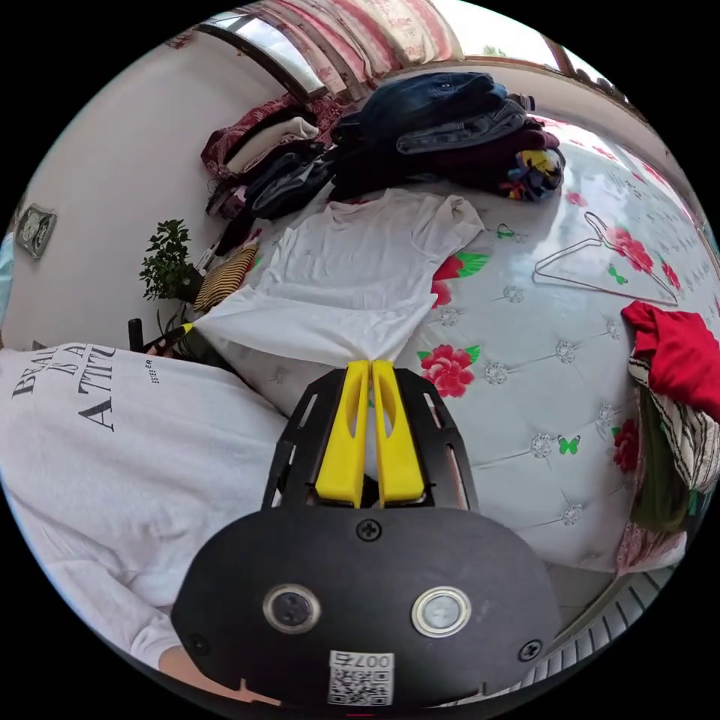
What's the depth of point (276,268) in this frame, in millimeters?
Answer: 502
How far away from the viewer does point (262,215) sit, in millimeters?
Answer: 638
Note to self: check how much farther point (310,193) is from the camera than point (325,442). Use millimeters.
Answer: 500
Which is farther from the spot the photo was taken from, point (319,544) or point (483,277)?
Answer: point (483,277)
